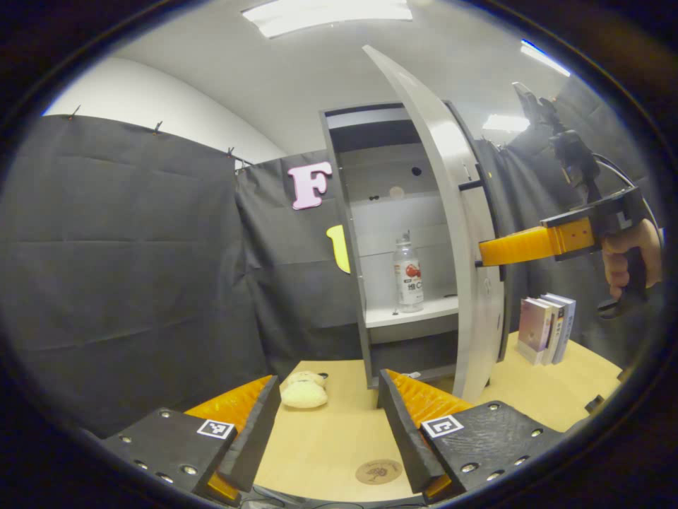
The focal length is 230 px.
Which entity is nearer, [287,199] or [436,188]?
[436,188]

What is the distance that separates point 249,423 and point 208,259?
1.12m

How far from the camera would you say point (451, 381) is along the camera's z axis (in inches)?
23.28

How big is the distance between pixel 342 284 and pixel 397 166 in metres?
0.71

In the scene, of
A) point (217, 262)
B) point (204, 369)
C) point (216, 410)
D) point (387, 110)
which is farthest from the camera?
point (217, 262)

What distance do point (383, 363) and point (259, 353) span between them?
812mm

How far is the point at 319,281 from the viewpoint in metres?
1.19

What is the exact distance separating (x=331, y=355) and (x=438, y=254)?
870 millimetres

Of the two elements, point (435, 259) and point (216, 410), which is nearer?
point (216, 410)

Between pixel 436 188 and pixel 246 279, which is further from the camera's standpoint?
pixel 246 279

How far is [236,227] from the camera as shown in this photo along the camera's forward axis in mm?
1276

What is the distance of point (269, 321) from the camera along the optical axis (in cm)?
121.8

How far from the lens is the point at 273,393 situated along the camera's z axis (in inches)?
4.56

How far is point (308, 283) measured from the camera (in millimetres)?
1196

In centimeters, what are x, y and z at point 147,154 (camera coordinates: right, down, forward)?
(-88.0, -54.6, 67.0)

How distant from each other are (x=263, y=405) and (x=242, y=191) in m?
1.48

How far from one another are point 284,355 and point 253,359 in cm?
20.9

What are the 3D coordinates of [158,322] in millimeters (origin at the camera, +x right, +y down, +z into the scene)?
(-692, 297, 631)

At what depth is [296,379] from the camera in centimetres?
68.5

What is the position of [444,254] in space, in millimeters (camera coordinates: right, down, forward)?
(397, -3, 783)

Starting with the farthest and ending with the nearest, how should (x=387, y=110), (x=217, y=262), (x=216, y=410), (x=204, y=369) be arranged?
(x=217, y=262)
(x=204, y=369)
(x=387, y=110)
(x=216, y=410)

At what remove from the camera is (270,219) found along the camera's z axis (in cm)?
132.0

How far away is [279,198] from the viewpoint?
54.66 inches
